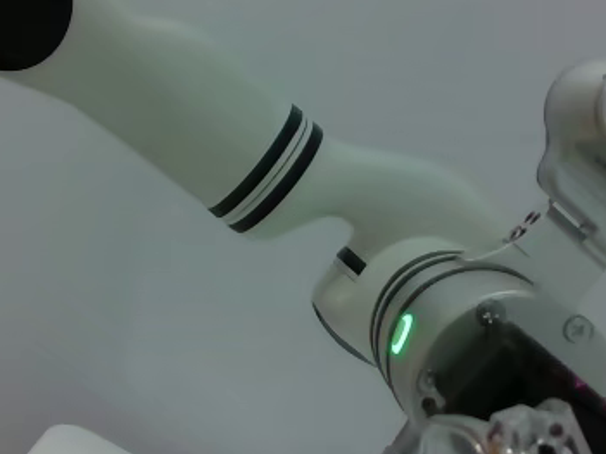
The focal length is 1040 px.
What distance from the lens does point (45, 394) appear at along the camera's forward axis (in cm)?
74.8

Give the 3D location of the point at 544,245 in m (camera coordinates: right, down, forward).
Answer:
(0.099, 0.008, 0.435)

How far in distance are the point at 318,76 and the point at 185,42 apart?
26.9cm

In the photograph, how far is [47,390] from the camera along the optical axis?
747 mm

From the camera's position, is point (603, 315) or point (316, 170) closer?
point (316, 170)

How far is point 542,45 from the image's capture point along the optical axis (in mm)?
688

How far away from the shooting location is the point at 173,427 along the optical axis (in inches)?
29.49

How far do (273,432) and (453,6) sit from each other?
31.9 cm

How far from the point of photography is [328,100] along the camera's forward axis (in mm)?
698

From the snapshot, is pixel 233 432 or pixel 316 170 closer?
pixel 316 170

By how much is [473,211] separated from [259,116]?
111 mm

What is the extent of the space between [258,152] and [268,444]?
0.351m

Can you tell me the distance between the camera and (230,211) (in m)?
0.466

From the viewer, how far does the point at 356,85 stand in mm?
696

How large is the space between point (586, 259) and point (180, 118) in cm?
17.7

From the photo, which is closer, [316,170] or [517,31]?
[316,170]

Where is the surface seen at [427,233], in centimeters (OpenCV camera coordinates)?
(5.7, 0.3, 48.0)

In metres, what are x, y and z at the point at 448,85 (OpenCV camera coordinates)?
(0.095, -0.093, 0.694)

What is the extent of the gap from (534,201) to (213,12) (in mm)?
247

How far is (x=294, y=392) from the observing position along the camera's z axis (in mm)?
740

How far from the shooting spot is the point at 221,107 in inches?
17.37
